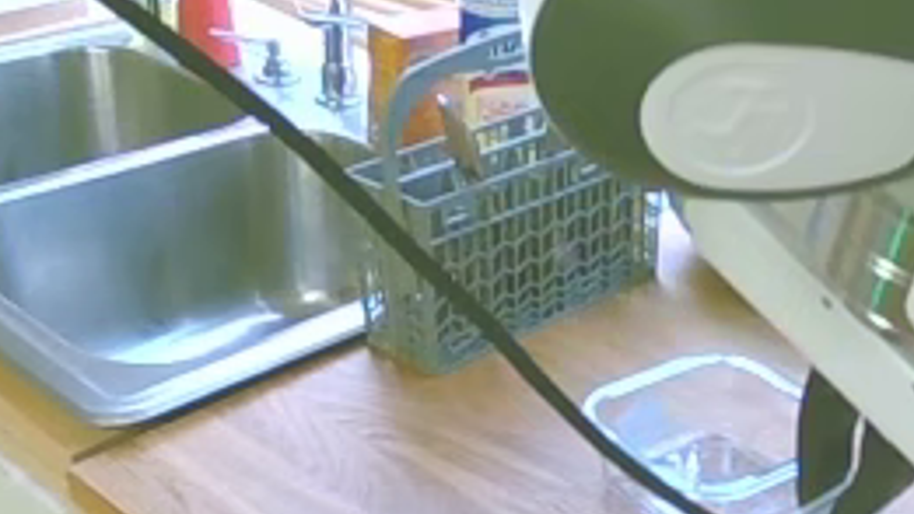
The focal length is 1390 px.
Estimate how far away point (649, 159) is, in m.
0.331
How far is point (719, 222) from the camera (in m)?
0.511
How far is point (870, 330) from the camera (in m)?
0.464
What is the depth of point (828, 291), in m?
0.475
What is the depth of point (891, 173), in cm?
33.9
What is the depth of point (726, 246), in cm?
51.4
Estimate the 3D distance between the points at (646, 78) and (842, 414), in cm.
22.9
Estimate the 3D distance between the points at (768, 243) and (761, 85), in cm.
17.8
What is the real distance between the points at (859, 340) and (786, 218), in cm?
5.0
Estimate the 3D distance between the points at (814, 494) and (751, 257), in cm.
10.9
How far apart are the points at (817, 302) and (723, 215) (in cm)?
5.2
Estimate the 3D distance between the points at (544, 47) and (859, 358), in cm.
19.5
